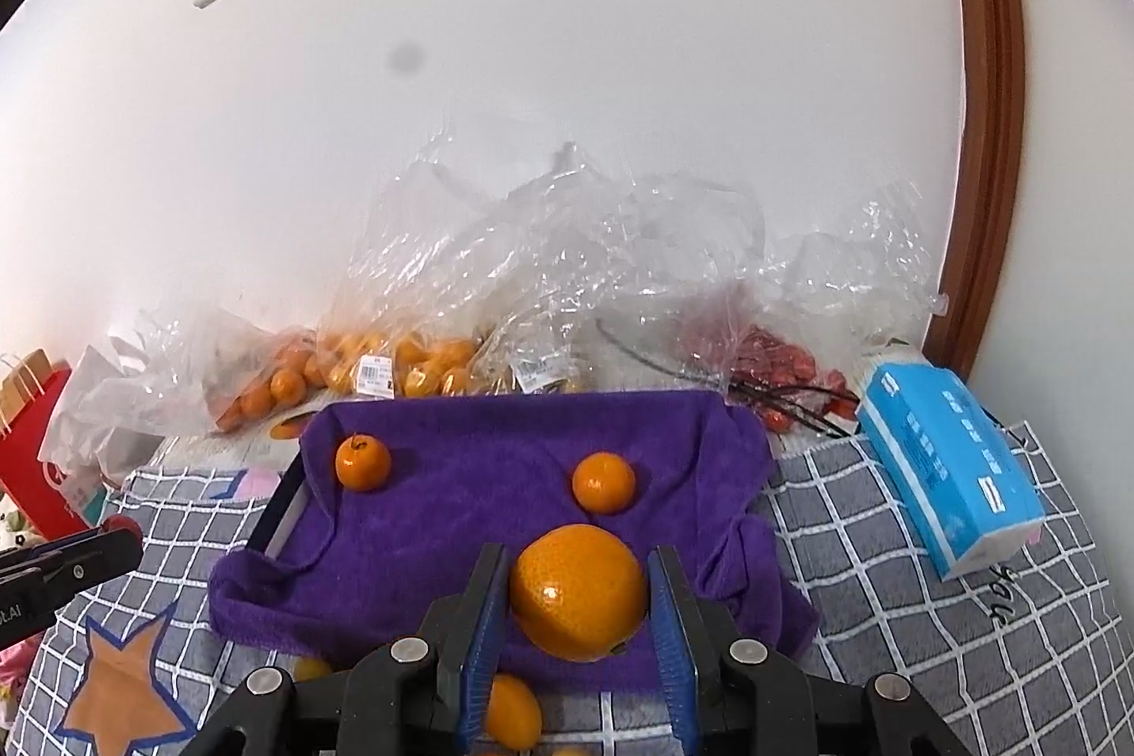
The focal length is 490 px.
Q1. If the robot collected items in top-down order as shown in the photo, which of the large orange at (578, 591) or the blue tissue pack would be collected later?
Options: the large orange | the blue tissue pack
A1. the large orange

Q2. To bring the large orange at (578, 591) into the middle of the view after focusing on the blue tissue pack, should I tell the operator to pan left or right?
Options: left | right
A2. left

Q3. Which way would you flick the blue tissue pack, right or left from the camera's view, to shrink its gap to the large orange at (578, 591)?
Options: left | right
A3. left

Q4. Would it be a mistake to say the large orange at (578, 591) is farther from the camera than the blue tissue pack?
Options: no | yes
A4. yes

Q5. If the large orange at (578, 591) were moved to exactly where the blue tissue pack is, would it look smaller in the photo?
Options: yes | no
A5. yes

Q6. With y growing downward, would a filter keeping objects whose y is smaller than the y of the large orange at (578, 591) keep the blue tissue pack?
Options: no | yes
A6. yes

